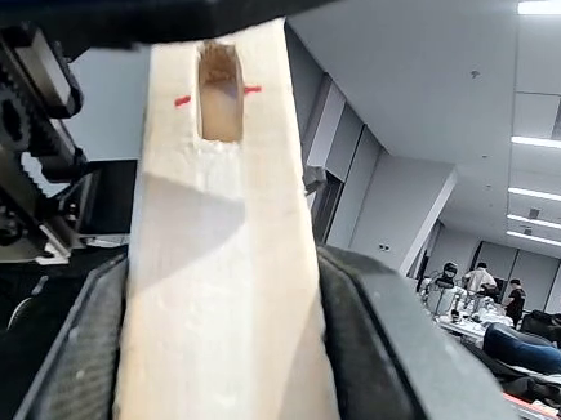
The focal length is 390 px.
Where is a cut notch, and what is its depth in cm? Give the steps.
Location: (219, 67)
Opposite edges: (199, 92), (243, 92)
Size in the image = 243 - 199 = 44 px
Real size ~ 1.2 cm
Distance from the camera = focal length * real size / size in the image = 390 * 1.2 / 44 = 10.6 cm
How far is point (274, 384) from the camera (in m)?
0.073
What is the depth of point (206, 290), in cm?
8.1
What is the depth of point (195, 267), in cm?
8.4
